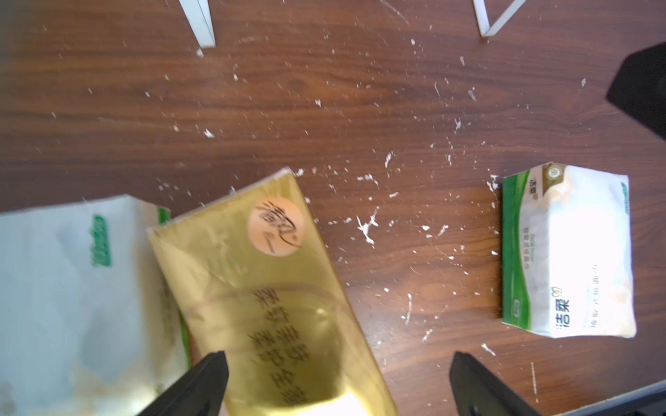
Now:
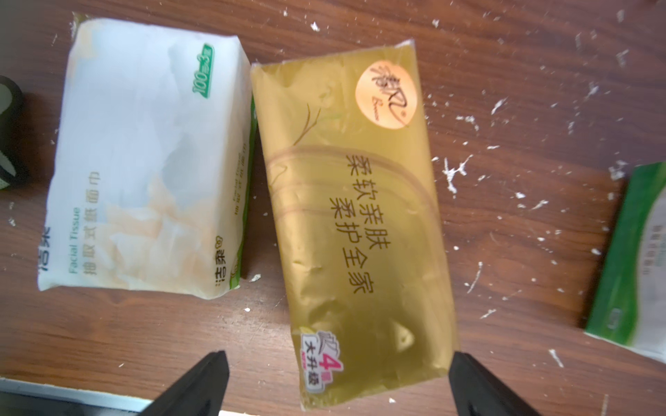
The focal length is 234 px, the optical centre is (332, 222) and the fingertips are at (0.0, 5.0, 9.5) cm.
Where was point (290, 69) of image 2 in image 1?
[183, 227]
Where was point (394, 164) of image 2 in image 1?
[298, 284]
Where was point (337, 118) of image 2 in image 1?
[237, 261]
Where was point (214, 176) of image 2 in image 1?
[138, 334]
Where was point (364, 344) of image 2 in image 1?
out of view
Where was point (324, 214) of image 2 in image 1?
[246, 350]
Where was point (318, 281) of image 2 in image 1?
[256, 409]
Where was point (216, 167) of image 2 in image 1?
[138, 325]
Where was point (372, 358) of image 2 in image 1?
out of view
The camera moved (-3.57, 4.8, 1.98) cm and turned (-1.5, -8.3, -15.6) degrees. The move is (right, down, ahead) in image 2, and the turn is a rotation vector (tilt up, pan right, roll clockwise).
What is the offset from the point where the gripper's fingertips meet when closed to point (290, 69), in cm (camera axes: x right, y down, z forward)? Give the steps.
Same point in image 1: (183, 227)
Lens distortion: small
Without the rotation = (183, 227) rotated by (1.5, 8.3, 15.6) degrees = (231, 188)
Shift in y = 188 - 69 = 119 px
Pixels from centre = 188 - 222 = -34 px
Depth = (focal length · move down - pixels from centre · move ahead) / shift = (234 · 4.8 - (-34) · 1.98) / 119 = (1123.2 - (-67.32)) / 119 = 1190.52 / 119 = 10.0 cm
Right of the camera ≈ -1.8 cm
Down from the camera ≈ -6.2 cm
Offset = (right, down, depth) - fingertips = (-1.8, -6.2, 10.0) - (0.0, 5.0, 9.5) = (-1.8, -11.2, 0.5) cm
Between the fingers? no
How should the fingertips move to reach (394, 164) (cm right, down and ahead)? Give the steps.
Same point in image 1: (298, 284)
Lens distortion: small, but non-square pixels can throw off triangulation
Depth ≈ 10.6 cm
Right of the camera = (x - centre x) · depth / focal length = (394 - 332) · 10.6 / 234 = 2.8 cm
Down from the camera = (y - centre y) · depth / focal length = (164 - 222) · 10.6 / 234 = -2.6 cm
Offset = (right, down, depth) - fingertips = (2.8, -2.6, 10.6) - (0.0, 5.0, 9.5) = (2.8, -7.6, 1.1) cm
Between the fingers? no
